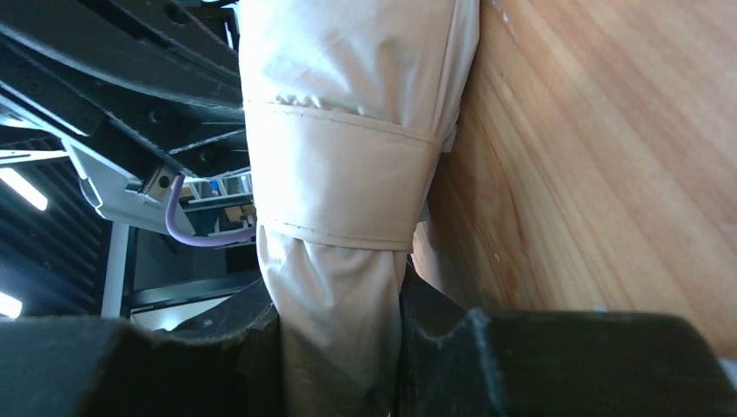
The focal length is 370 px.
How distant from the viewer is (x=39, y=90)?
0.421 feet

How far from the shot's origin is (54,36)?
11.7cm

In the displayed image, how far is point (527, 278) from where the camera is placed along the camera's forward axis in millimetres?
90

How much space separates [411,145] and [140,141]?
0.13 meters

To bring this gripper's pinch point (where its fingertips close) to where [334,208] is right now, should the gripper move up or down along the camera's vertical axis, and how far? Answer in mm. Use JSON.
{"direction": "up", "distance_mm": 18}

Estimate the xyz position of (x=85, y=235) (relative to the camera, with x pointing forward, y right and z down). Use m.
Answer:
(3.418, -2.586, 0.273)

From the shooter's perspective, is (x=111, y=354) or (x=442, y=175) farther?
(x=442, y=175)

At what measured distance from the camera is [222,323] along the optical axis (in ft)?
0.23

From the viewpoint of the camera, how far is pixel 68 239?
10.723 ft

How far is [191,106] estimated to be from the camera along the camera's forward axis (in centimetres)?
15.5

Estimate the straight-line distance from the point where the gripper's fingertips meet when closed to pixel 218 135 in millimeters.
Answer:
77

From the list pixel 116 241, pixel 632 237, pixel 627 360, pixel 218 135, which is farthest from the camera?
pixel 116 241

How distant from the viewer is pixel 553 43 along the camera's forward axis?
2.80 inches

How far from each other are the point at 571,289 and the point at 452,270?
59 millimetres

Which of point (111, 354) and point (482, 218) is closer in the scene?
point (111, 354)

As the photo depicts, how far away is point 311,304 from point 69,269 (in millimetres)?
4065

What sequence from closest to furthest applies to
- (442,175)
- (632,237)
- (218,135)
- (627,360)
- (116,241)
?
1. (627,360)
2. (632,237)
3. (442,175)
4. (218,135)
5. (116,241)

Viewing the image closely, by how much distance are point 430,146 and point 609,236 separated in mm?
43

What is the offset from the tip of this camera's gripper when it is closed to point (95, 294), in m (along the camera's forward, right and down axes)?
(3.194, -2.437, 0.785)

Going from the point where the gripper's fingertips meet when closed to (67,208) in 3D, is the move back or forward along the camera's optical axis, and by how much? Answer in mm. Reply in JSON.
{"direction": "forward", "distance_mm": 3162}

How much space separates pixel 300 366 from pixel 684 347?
0.233 ft

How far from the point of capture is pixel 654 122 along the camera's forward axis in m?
0.05

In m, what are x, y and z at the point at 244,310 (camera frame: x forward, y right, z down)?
(0.082, -0.026, 0.023)

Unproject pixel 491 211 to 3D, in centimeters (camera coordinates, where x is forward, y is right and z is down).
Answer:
(10.2, 3.5, 0.1)

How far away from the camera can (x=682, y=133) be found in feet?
0.17

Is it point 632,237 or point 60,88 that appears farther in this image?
point 60,88
